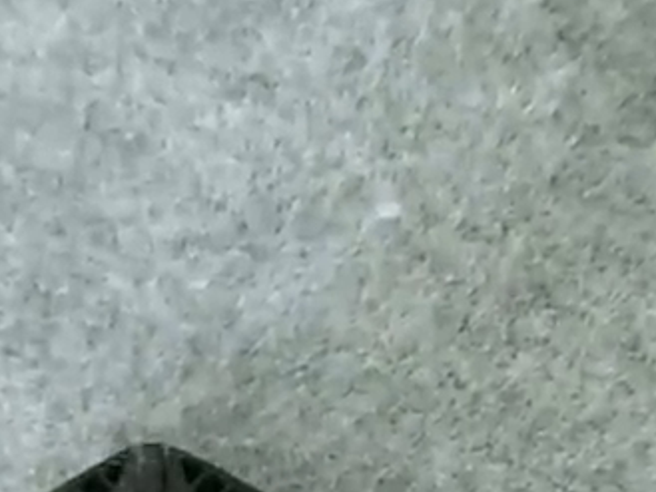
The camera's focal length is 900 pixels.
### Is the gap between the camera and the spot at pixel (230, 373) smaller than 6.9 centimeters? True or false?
false

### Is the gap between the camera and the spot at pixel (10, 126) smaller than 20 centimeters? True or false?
true

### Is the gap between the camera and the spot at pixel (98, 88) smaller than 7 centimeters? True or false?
false

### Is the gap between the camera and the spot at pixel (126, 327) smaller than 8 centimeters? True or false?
false

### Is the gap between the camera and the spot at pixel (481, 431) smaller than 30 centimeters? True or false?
true

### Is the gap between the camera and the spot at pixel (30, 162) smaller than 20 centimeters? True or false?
true

